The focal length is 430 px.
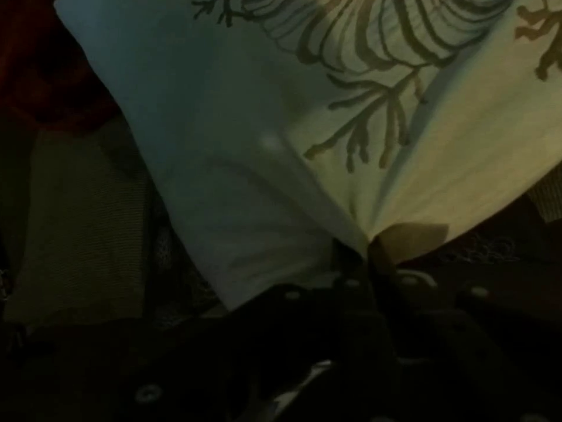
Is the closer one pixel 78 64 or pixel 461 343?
pixel 461 343

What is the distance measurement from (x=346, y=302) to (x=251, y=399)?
0.114 feet

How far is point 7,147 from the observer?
3.103 ft

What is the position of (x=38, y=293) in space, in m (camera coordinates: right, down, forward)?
(-0.472, 0.161, 0.838)

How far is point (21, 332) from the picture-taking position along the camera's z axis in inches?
39.68

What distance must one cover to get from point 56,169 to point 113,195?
0.629ft

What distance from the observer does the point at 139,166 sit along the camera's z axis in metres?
0.81

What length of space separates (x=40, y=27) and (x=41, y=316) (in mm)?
543

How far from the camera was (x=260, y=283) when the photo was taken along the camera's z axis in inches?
6.58

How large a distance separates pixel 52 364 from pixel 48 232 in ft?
1.16

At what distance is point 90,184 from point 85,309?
24.4 cm

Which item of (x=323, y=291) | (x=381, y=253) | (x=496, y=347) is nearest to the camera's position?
(x=496, y=347)

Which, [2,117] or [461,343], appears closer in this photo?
[461,343]

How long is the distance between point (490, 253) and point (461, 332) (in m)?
0.29

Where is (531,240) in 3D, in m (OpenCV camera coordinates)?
(0.202, 0.023, 0.347)

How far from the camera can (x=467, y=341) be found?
0.09 meters

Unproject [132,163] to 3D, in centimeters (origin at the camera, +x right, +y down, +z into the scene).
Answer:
(-28.2, -9.1, 81.6)

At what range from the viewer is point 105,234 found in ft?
2.62

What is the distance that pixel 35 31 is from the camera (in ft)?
2.50

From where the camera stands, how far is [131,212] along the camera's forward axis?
0.79 m

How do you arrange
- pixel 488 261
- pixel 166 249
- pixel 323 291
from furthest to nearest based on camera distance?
pixel 166 249 → pixel 488 261 → pixel 323 291

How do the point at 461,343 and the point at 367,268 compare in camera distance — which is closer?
the point at 461,343

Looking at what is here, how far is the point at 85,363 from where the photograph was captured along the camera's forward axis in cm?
98.7
